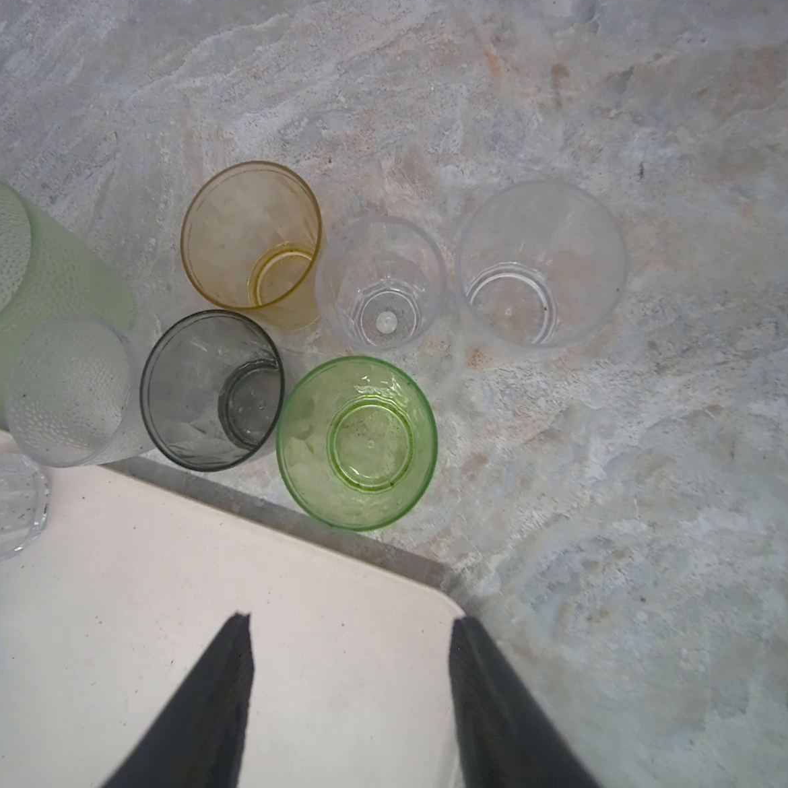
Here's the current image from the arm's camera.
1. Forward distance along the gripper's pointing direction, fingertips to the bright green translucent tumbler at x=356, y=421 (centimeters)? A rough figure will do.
Something like 18 centimeters.
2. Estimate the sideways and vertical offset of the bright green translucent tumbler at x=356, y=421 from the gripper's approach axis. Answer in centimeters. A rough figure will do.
Aligning the claw with the bright green translucent tumbler at x=356, y=421 in the tool frame takes 1 centimeter right and 6 centimeters down.
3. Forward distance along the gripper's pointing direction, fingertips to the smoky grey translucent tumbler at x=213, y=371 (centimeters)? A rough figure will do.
Something like 19 centimeters.
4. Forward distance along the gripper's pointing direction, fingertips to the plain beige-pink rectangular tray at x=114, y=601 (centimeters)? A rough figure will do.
Something like 14 centimeters.
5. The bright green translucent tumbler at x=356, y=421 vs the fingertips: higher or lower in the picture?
The bright green translucent tumbler at x=356, y=421 is higher in the picture.
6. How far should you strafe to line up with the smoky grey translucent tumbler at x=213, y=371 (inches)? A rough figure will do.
3 inches left to line up with the smoky grey translucent tumbler at x=213, y=371.
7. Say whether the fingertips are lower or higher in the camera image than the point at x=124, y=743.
The fingertips are higher in the camera image.
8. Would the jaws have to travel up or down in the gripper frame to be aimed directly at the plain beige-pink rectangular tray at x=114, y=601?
In the gripper's frame, the vertical direction toward the plain beige-pink rectangular tray at x=114, y=601 is down.
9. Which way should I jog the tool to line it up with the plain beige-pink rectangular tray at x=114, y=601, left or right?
Left, judging by the image.
